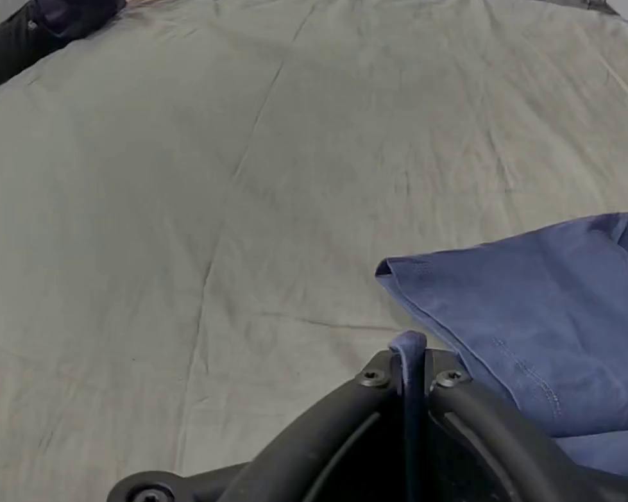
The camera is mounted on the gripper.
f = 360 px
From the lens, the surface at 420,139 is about 291 millimeters away.
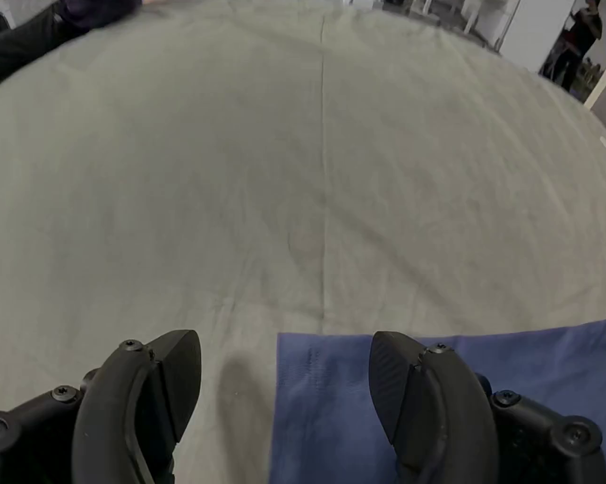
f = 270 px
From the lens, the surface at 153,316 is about 129 millimeters away.
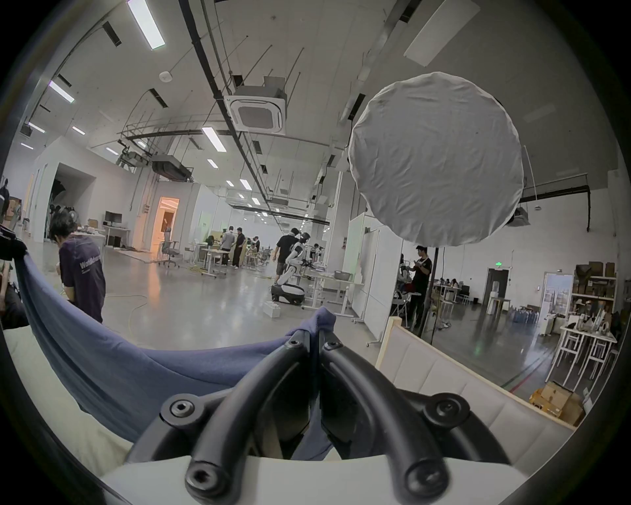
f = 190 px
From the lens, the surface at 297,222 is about 6666 millimeters away.
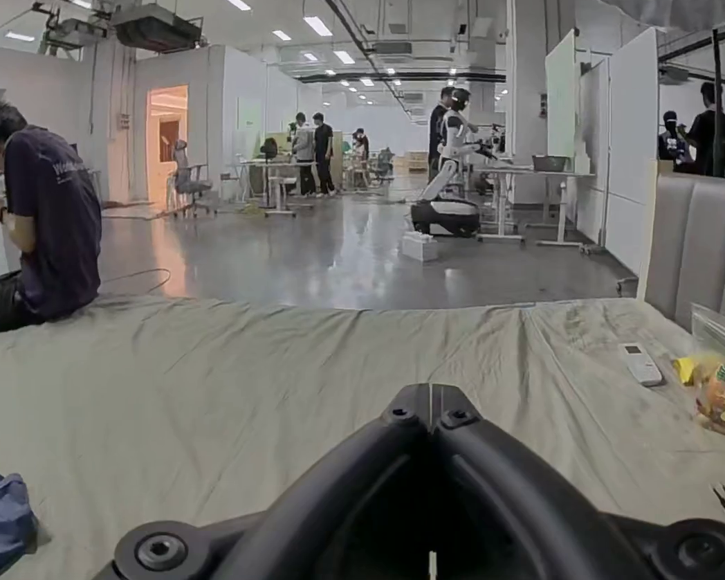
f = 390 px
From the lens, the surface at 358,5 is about 6332 millimeters away.
